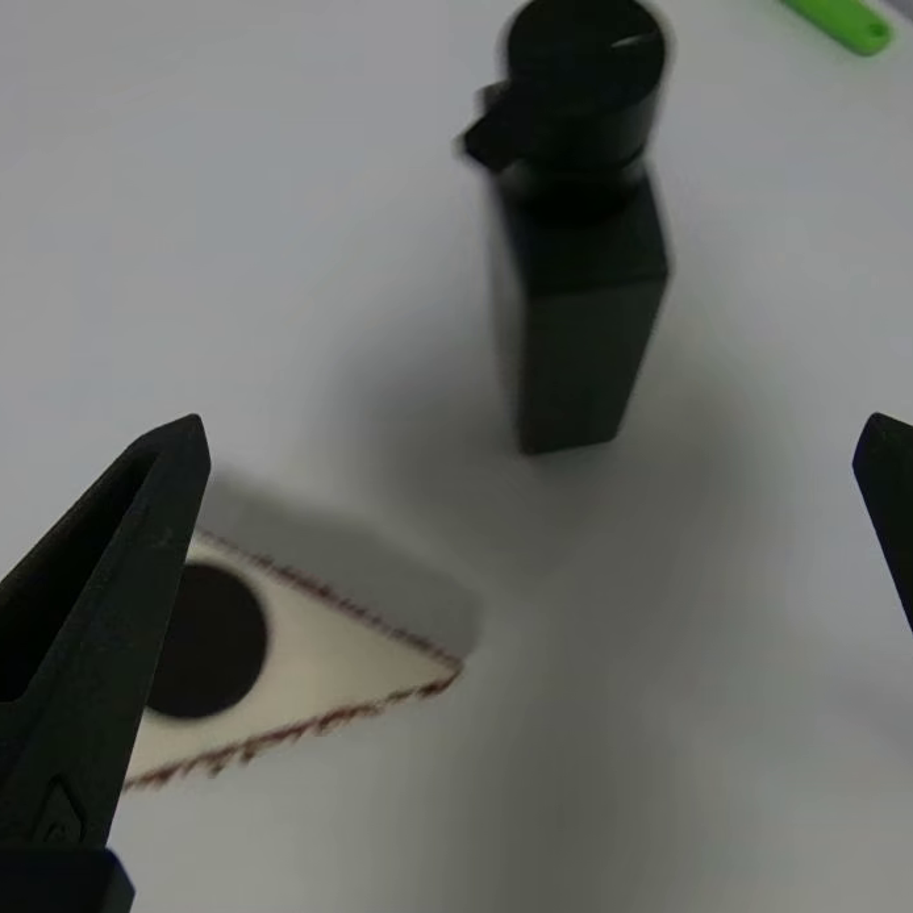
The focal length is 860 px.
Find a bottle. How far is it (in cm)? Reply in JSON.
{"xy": [557, 136], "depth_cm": 17.3}
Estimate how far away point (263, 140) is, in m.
0.35
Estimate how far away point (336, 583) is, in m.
0.29
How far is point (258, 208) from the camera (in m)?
0.34
